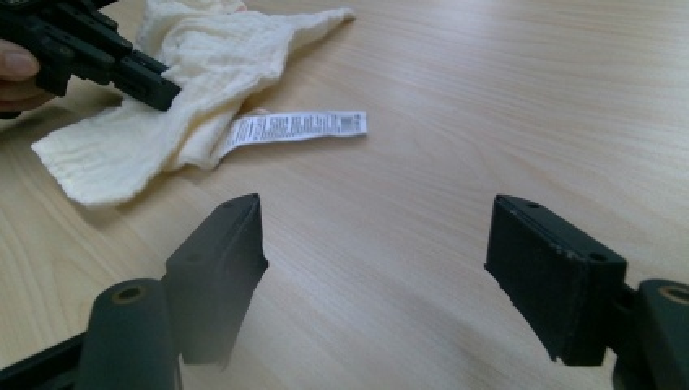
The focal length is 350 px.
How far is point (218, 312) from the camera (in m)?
0.07
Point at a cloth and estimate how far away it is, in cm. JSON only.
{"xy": [223, 47], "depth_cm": 25.8}
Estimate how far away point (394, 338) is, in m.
0.13
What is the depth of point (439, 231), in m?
0.16
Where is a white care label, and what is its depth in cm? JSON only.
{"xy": [294, 125], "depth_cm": 22.7}
